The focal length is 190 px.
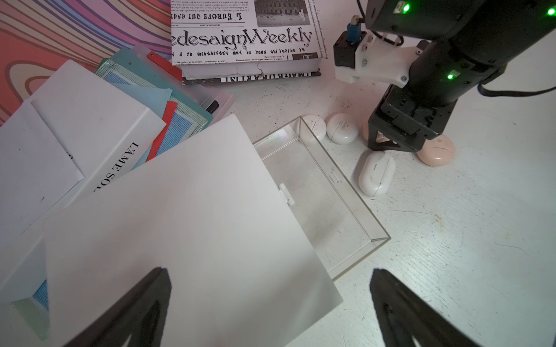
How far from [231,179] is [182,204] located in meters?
0.040

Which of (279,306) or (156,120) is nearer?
(279,306)

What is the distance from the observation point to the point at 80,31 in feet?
1.071

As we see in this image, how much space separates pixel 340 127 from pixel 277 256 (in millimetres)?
230

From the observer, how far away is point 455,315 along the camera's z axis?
0.737 feet

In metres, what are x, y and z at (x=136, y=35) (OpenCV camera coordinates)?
(-0.283, -0.252, 0.387)

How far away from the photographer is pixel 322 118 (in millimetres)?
335

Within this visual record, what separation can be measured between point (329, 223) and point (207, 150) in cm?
19.1

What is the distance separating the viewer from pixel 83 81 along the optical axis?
0.283m

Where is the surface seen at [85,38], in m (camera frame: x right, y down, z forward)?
(-0.333, -0.212, 0.335)

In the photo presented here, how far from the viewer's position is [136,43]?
393mm

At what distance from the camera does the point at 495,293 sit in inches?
9.03

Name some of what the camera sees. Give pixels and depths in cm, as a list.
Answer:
- drawer cabinet (195, 225): 14.0 cm

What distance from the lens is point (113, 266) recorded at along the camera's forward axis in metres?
0.134

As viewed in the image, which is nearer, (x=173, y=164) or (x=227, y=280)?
(x=227, y=280)

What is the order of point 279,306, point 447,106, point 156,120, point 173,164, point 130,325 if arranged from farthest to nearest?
point 156,120
point 447,106
point 173,164
point 279,306
point 130,325

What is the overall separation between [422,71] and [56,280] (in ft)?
1.109

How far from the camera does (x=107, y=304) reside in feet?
0.414
